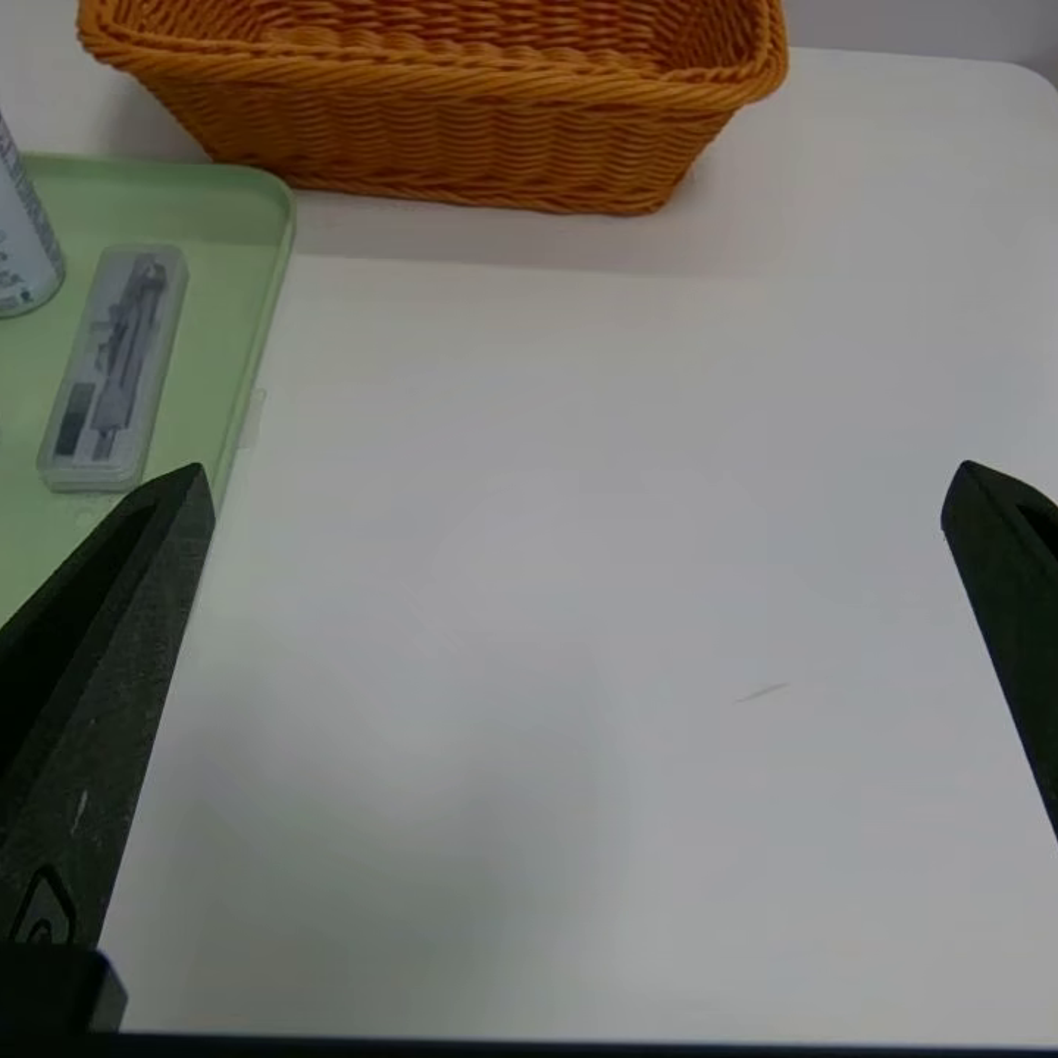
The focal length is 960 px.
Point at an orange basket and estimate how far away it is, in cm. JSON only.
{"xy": [526, 105], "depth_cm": 38.5}
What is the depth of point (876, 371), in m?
0.41
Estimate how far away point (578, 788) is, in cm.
30.3
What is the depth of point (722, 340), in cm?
41.5
